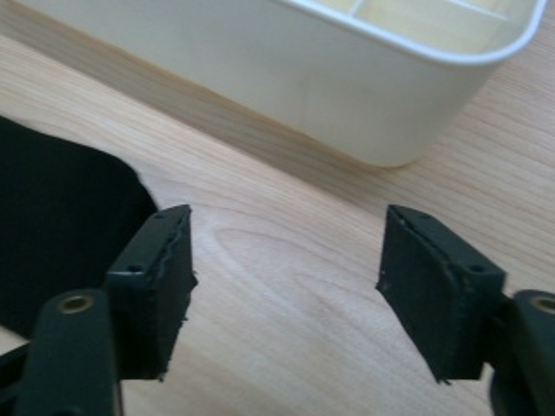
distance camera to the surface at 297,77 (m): 0.148
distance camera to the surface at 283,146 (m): 0.189
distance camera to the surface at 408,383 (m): 0.148
